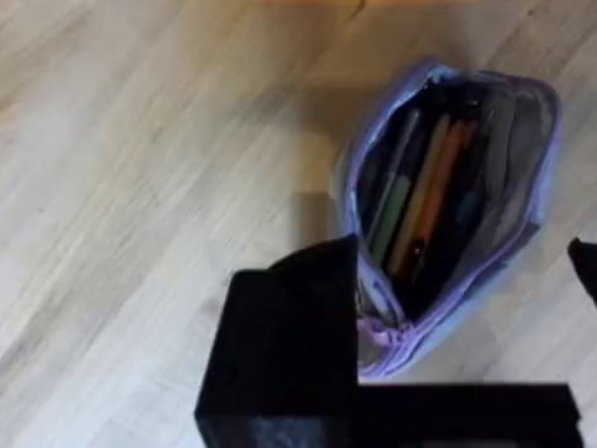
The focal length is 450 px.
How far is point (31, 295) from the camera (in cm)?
33.8
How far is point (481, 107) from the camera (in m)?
0.295
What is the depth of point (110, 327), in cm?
34.3
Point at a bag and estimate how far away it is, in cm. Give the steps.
Location: (404, 324)
Opposite edges: (401, 370), (464, 73)
Apparent size = √((464 - 401)² + (370 - 73)²) = 304 px
True size ≈ 18.8 cm
Distance from the camera = focal length × true size / apparent size = 450 × 18.8 / 304 = 27.8 cm
